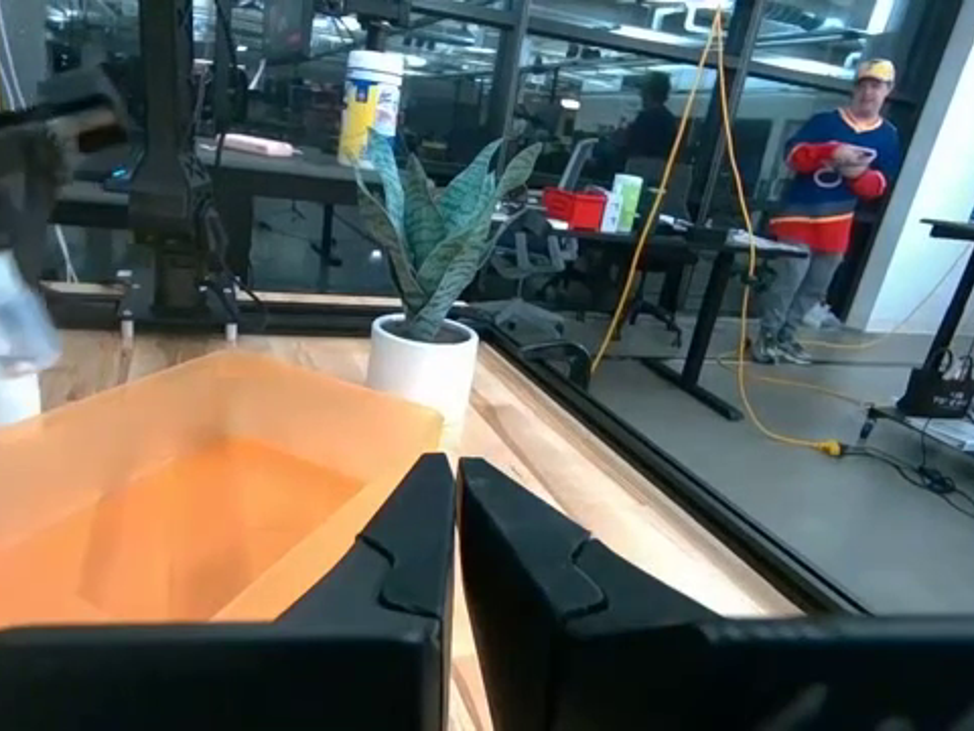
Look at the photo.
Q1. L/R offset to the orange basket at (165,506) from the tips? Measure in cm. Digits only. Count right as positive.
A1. -15.6

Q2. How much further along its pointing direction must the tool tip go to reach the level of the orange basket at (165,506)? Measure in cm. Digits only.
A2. 25.3

